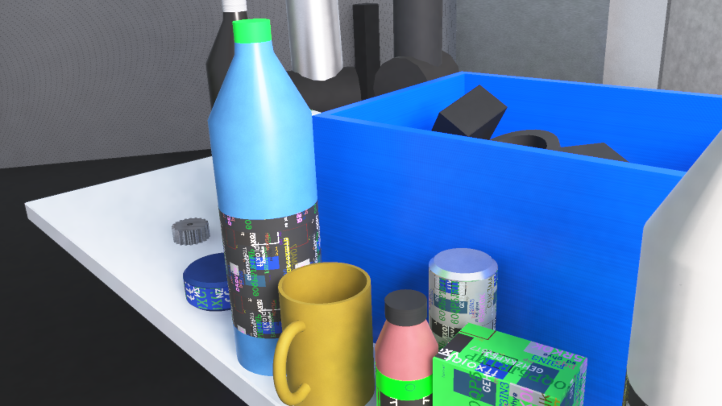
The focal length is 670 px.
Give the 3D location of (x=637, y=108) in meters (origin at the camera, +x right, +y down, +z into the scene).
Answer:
(0.278, -0.095, 0.670)

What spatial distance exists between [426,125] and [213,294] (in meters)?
0.297

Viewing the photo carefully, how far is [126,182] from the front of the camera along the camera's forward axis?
1.157m

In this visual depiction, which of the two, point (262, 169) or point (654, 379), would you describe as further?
point (262, 169)

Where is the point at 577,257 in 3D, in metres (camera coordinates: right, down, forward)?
(0.157, 0.039, 0.485)

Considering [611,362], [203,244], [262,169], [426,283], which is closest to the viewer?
[611,362]

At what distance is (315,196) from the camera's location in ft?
1.923

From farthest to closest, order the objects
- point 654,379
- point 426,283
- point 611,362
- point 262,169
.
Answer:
point 426,283
point 262,169
point 611,362
point 654,379

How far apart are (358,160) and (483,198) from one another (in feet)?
0.415

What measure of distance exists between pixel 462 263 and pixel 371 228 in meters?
0.122

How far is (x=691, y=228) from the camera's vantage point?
282 mm

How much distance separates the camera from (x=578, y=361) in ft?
1.477

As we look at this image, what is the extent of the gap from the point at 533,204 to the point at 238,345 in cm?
30.4

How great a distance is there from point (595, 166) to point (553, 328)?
0.137 m

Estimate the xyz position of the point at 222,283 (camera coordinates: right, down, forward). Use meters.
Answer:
(-0.148, 0.086, 0.714)

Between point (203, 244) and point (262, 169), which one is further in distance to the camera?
point (203, 244)

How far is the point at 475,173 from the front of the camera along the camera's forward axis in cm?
51.9

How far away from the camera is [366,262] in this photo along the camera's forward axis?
628 mm

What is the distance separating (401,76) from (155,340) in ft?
4.152

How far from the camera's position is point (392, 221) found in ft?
1.939

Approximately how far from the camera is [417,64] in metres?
0.963

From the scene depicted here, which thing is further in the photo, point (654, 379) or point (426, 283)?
point (426, 283)

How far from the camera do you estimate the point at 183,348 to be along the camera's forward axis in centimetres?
70.7
